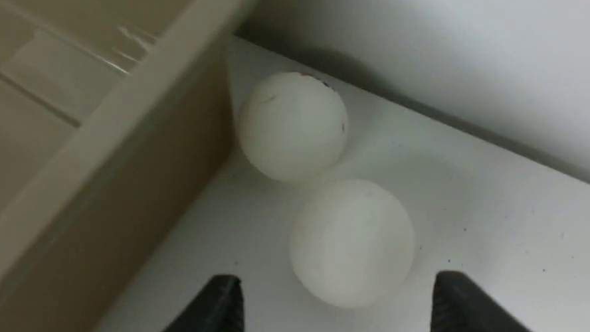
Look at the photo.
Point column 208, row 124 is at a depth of 20.8 centimeters.
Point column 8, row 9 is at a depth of 32.5 centimeters.
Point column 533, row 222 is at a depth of 20.2 centimeters.
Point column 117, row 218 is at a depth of 18.8 centimeters.
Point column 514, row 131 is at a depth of 22.4 centimeters.
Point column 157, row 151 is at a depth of 18.6 centimeters.
